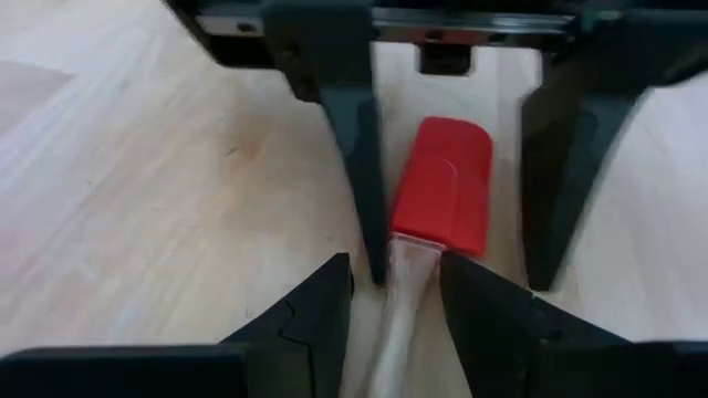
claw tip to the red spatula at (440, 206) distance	0.026 meters
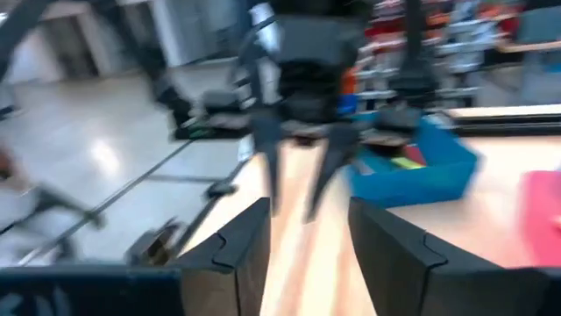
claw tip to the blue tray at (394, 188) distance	0.332 meters
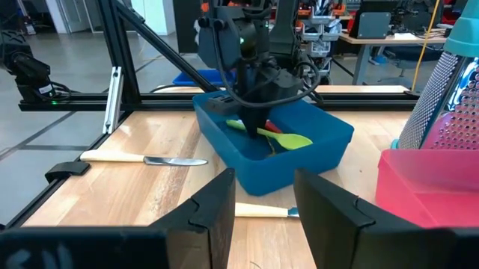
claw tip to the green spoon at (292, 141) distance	0.296 meters
